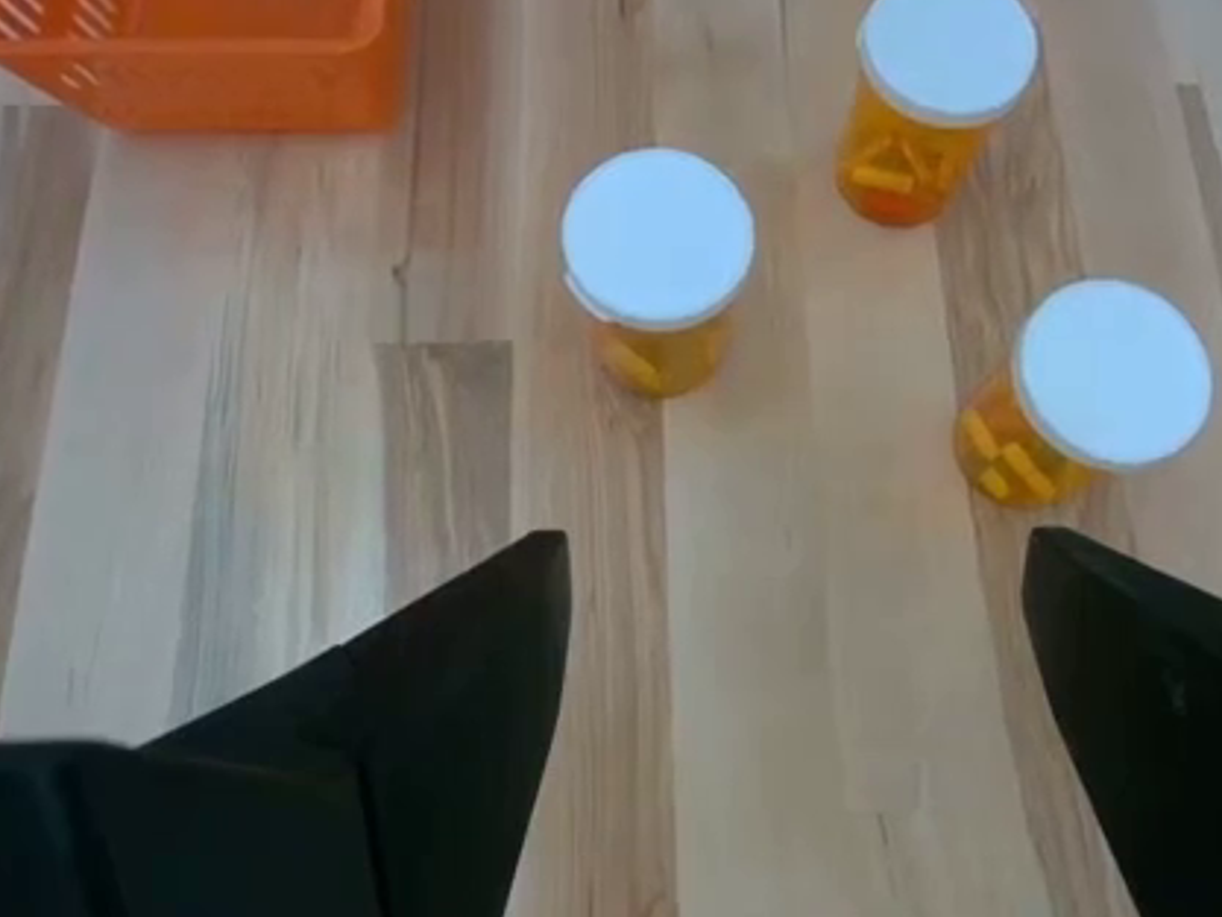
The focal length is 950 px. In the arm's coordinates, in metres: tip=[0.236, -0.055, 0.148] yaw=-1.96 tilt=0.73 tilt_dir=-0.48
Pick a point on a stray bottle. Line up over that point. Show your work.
Stray bottle: pixel (945, 33)
Going straight down, the gripper lands at: (720, 693)
Error right in the image ≈ 0.054 m
Error up in the image ≈ 0.156 m
Image right, in the arm's axes = (cos(yaw), sin(yaw)) = (cos(-1.96), sin(-1.96)) = (-0.379, -0.925)
Image up, in the arm's axes = (-sin(yaw), cos(yaw)) = (0.925, -0.379)
Move = error right · image right + error up · image up = 0.054 · (-0.379, -0.925) + 0.156 · (0.925, -0.379) = (0.124, -0.109) m
Target = tip + move = (0.236, -0.055) + (0.124, -0.109) = (0.360, -0.164) m
Length of the move = √(0.124² + (-0.109)²) = 0.165 m
Lined up before the move (within 0.02 m)? 0.165 ≥ 0.02, so no
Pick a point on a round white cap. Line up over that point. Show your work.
Round white cap: pixel (1115, 385)
Going straight down, the gripper lands at: (720, 693)
Error right in the image ≈ 0.085 m
Error up in the image ≈ 0.061 m
Image right, in the arm's axes = (cos(yaw), sin(yaw)) = (cos(-1.96), sin(-1.96)) = (-0.379, -0.925)
Image up, in the arm's axes = (-sin(yaw), cos(yaw)) = (0.925, -0.379)
Move = error right · image right + error up · image up = 0.085 · (-0.379, -0.925) + 0.061 · (0.925, -0.379) = (0.024, -0.102) m
Target = tip + move = (0.236, -0.055) + (0.024, -0.102) = (0.260, -0.157) m
Length of the move = √(0.024² + (-0.102)²) = 0.105 m
Lined up before the move (within 0.02 m)? 0.105 ≥ 0.02, so no
